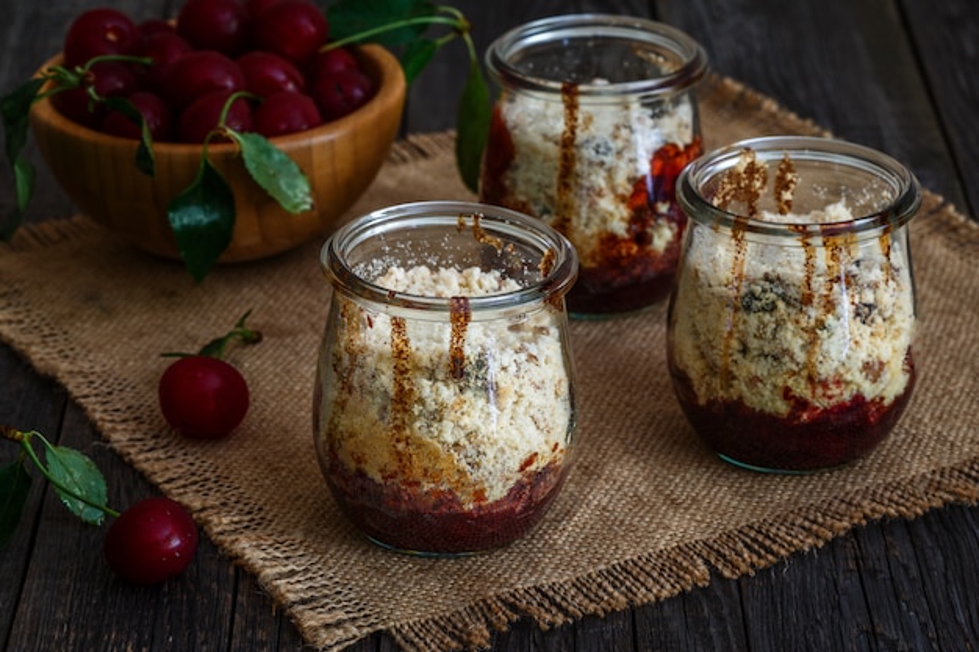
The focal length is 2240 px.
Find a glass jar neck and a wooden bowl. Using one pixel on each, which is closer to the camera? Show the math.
Glass jar neck: pixel (437, 249), depth ≈ 61.7 cm
Wooden bowl: pixel (255, 211), depth ≈ 72.5 cm
Depths: 61.7 < 72.5
Answer: glass jar neck
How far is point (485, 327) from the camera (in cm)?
56.8
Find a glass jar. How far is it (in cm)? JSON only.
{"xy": [444, 374], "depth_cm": 56.3}
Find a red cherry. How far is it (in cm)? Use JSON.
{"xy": [150, 541], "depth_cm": 57.5}
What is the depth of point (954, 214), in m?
0.772
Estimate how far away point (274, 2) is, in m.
0.755
